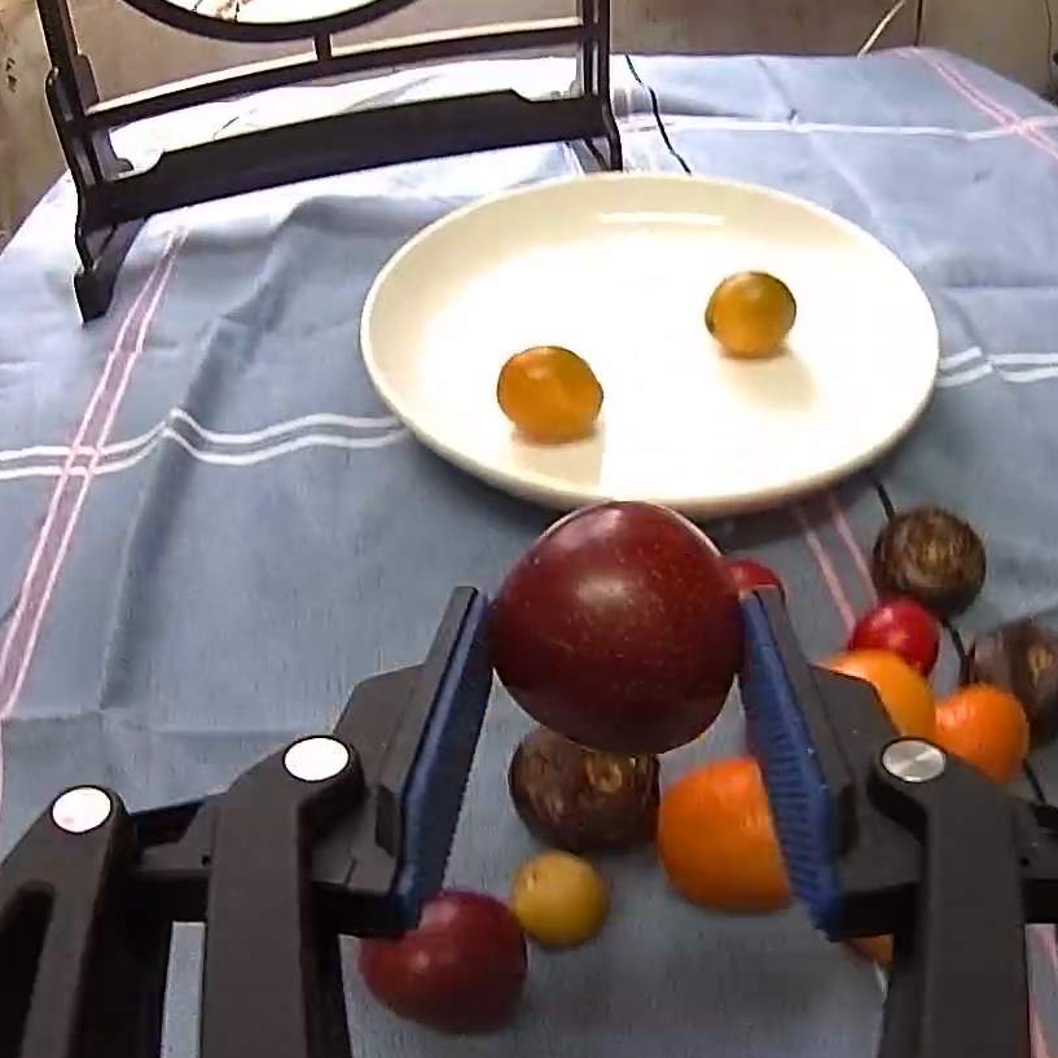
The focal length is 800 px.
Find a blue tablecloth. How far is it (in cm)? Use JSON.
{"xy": [106, 574], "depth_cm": 26.6}
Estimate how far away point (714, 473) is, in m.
0.306
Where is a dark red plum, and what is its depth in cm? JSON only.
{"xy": [618, 628], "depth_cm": 10.6}
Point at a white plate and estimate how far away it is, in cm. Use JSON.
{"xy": [857, 289], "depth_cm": 38.4}
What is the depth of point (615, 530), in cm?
11.4
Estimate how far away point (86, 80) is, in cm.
40.2
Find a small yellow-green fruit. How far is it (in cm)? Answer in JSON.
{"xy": [562, 898], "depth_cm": 17.3}
